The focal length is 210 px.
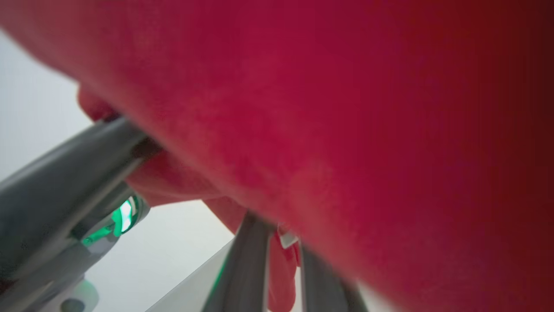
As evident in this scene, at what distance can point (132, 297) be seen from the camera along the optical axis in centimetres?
61.7

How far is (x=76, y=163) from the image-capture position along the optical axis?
64 millimetres

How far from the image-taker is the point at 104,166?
0.07 m

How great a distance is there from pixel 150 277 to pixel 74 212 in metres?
0.76

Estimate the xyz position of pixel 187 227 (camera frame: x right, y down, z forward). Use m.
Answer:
(-0.312, 0.253, 0.739)

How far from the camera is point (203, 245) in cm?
79.2

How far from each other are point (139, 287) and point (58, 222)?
76.2 centimetres

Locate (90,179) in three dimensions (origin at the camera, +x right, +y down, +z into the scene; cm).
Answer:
(-6.0, 0.8, 6.7)

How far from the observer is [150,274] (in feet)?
2.12

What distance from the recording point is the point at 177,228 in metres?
0.71

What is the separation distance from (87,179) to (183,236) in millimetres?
762

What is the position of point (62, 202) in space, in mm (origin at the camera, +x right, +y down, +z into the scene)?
(-68, 15, 65)

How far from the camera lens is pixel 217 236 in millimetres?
839

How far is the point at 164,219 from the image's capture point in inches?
26.78

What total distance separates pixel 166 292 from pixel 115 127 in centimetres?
82.3

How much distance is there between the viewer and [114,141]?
6.8cm
